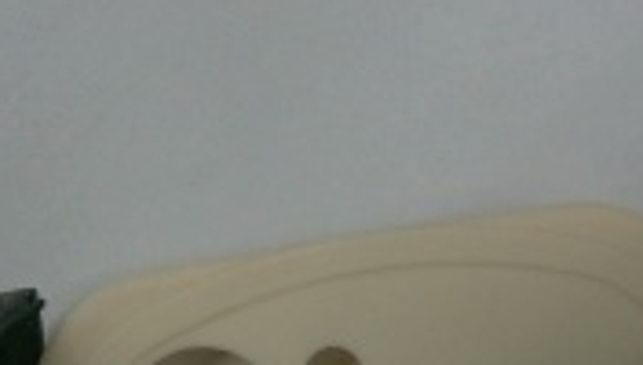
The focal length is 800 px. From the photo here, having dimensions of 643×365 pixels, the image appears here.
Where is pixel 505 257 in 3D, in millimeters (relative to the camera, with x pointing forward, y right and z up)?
(85, 20, -8)

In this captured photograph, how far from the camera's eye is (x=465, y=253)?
0.279 ft

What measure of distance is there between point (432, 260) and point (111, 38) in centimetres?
6.2

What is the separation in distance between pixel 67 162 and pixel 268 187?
2.9 cm

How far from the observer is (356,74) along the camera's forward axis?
117 mm

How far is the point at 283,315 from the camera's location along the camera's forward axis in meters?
0.084

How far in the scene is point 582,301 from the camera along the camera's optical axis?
3.31 inches

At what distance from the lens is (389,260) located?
0.279ft

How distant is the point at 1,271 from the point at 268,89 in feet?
0.148

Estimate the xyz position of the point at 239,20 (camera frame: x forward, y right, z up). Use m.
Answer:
(0.119, -0.012, 0.023)

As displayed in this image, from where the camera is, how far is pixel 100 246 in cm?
10.9

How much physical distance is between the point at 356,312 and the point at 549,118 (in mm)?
48

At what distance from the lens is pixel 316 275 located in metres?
0.085

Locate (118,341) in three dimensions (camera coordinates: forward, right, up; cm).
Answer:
(8.5, -2.2, -1.7)

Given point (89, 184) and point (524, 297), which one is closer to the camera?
point (524, 297)

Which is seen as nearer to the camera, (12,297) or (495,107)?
(12,297)

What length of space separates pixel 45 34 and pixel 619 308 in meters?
0.087

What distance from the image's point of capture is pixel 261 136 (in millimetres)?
114

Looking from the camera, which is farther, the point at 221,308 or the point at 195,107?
the point at 195,107

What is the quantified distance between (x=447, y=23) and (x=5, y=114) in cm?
6.5

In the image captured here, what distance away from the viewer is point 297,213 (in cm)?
11.1
